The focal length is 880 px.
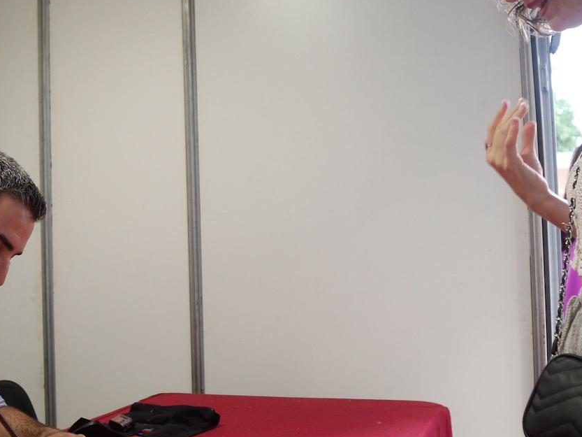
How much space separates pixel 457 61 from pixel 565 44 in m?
0.41

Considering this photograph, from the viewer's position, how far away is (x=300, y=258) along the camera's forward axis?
354cm

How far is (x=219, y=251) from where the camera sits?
364cm

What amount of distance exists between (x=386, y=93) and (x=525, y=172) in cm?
186

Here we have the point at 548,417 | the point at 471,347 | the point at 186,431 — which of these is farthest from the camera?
the point at 471,347

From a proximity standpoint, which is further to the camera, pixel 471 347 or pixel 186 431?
pixel 471 347

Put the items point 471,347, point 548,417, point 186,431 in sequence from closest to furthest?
point 548,417 < point 186,431 < point 471,347

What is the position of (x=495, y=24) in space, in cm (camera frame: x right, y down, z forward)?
(75, -72, 332)

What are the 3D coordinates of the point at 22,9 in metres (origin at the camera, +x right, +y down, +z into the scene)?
(-1.24, -0.97, 3.93)

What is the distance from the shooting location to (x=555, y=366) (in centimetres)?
116

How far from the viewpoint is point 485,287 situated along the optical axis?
3342mm

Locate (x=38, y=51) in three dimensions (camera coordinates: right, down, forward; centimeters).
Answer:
(-116, -76, 390)

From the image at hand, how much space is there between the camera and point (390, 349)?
344 cm

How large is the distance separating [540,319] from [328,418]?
1.22 meters

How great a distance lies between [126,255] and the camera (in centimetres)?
376

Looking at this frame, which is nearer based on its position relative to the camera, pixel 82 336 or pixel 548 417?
pixel 548 417

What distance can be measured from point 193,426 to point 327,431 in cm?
33

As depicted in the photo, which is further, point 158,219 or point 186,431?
point 158,219

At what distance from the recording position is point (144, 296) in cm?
374

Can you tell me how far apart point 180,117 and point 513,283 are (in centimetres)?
148

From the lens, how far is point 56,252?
3841 millimetres

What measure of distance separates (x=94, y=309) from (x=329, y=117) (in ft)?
4.34

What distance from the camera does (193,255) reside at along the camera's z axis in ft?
12.0
